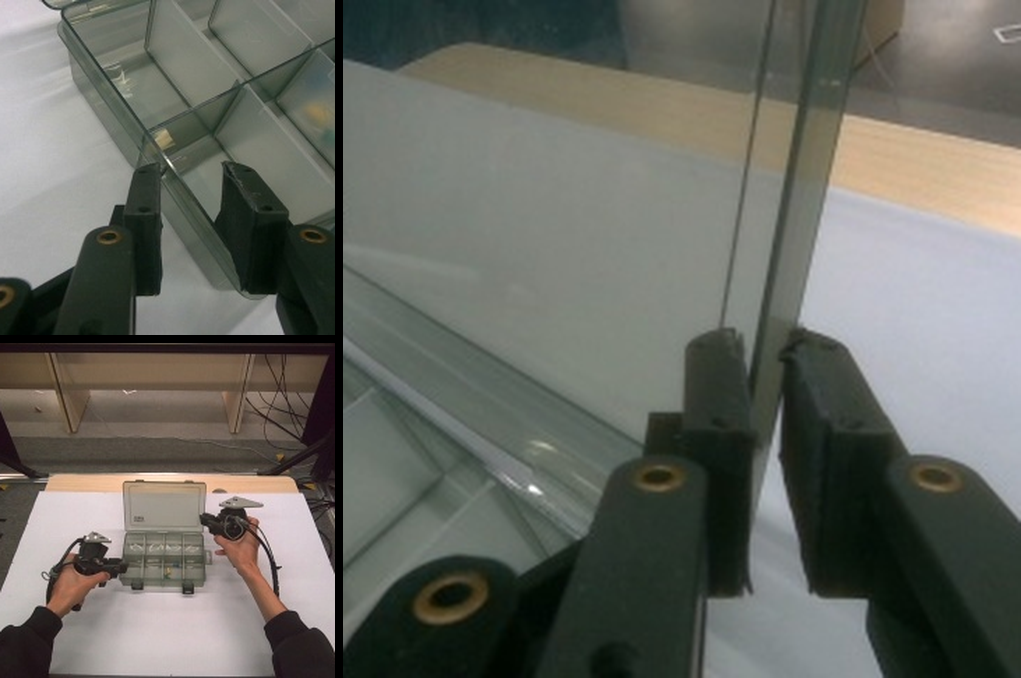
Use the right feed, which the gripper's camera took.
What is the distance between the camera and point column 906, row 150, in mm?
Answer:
309
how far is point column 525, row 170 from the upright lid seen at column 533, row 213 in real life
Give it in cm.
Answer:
0.9
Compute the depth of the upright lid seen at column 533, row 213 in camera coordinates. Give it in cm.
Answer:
12.9
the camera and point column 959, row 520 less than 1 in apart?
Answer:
No.
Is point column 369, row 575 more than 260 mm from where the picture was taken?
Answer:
No.
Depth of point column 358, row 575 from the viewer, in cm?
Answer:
16.7
